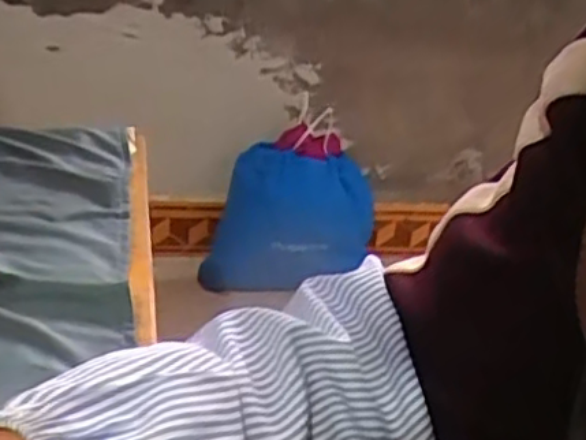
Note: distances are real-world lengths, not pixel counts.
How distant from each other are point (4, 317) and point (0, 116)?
50.90 inches

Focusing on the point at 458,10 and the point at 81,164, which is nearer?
the point at 81,164

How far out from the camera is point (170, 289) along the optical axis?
6.161 ft

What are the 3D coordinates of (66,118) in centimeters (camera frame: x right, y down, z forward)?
(-48.5, -21.8, 176.5)

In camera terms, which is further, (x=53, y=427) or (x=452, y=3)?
(x=452, y=3)

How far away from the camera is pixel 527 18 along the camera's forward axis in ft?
5.056

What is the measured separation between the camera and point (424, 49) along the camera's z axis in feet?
5.552

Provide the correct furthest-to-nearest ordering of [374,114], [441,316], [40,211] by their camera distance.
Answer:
[374,114]
[40,211]
[441,316]

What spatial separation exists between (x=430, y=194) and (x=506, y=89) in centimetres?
29.1

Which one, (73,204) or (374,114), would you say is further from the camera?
(374,114)

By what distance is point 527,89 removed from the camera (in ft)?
6.004

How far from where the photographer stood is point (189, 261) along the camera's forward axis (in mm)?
1891

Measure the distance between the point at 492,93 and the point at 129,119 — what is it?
0.798 m

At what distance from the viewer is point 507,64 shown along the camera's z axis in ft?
5.880

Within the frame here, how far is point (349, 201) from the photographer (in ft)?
5.751

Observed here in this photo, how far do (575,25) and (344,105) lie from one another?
475 mm

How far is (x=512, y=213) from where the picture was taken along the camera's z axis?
0.302 meters

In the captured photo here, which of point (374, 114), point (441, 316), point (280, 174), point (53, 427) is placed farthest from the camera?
point (374, 114)

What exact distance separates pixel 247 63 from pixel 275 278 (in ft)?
1.510

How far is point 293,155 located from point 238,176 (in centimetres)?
11.9

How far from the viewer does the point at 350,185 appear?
1.746m

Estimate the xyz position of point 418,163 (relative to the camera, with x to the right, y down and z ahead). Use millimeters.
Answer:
(286, -129, 1880)

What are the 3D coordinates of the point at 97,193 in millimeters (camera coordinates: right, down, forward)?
(-194, -26, 818)
